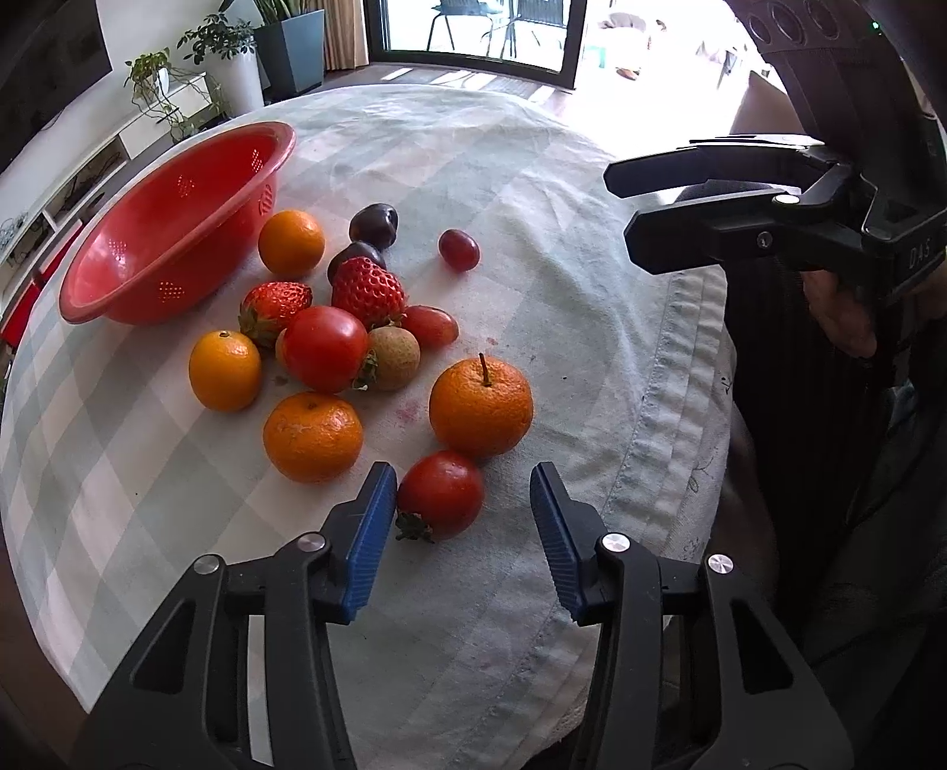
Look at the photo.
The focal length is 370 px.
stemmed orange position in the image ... 481,407
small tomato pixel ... 441,495
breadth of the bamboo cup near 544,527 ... No bamboo cup in view
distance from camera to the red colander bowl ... 8.5 in
